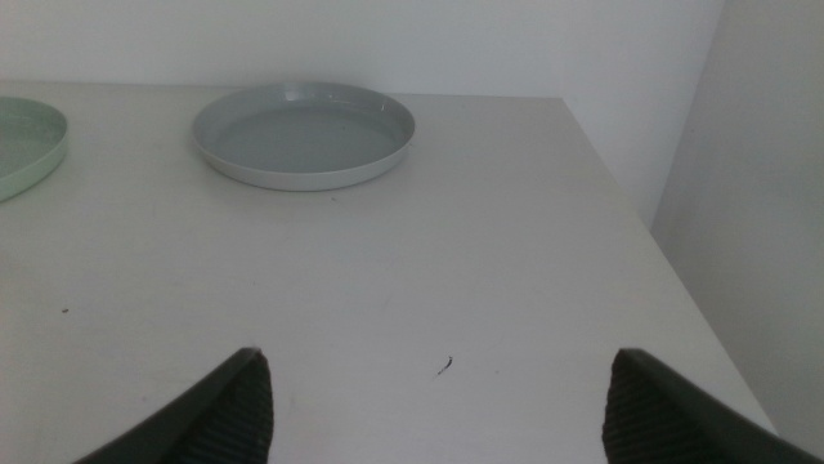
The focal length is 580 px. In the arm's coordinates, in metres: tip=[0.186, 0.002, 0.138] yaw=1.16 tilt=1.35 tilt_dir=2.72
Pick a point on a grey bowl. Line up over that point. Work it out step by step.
Grey bowl: pixel (305, 133)
Going straight down, the gripper lands: below the picture
Error right in the picture ≈ -0.101 m
Error up in the picture ≈ 0.409 m
Picture right, in the arm's axes = (cos(yaw), sin(yaw)) = (cos(1.16), sin(1.16)) = (0.399, 0.917)
Picture up, in the arm's axes = (-sin(yaw), cos(yaw)) = (-0.917, 0.399)
Move = error right × picture right + error up × picture up = -0.101 × (0.399, 0.917) + 0.409 × (-0.917, 0.399) = (-0.415, 0.071) m
New position = tip + move = (0.186, 0.002) + (-0.415, 0.071) = (-0.229, 0.073) m
Distance to move = √((-0.415)² + 0.071²) = 0.421 m
Already lined up (within 0.02 m)? 0.421 ≥ 0.02, so no
